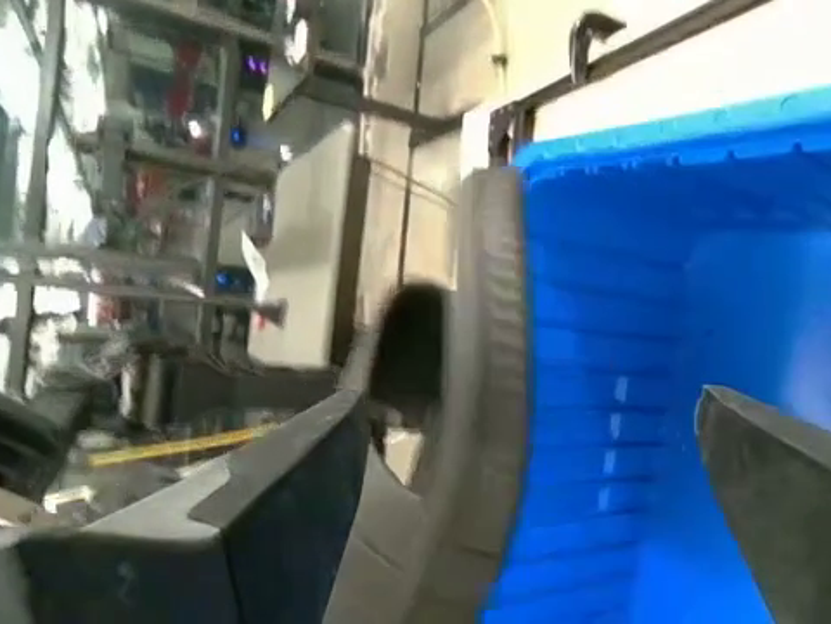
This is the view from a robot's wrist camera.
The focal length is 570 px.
[INFO] the bin seen at (776, 241) horizontal side vs hand: right
